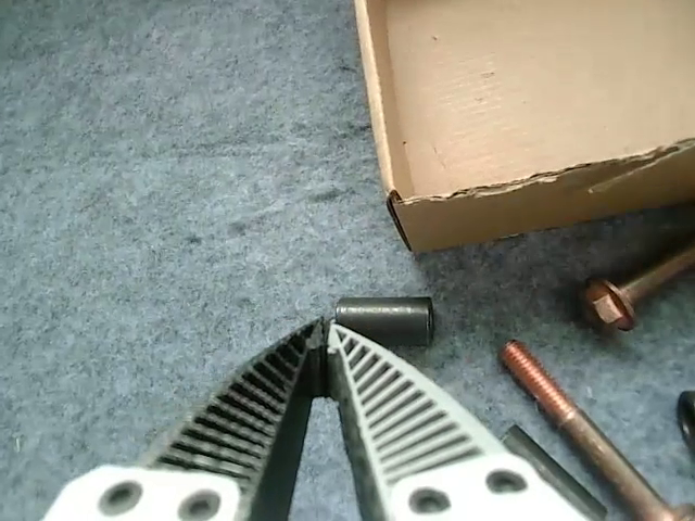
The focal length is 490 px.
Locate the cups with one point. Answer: I can't tell, because I don't see any cups.
how far away is the cardboard box near column 377, row 118 from the camera in this shot
(in centimetres) A rough figure will do. Answer: Approx. 15 centimetres
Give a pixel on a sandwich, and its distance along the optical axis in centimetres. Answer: I can't see the sandwich here.
The short dark sleeve vs the point at column 130, row 61: is the first one nearer the camera? (Y/N) Answer: Y
Calculate the distance from the nubby grey carpet near column 164, row 164 to the point at column 582, row 380. (in centimetres) A rough figure will do. Answer: Approx. 21 centimetres
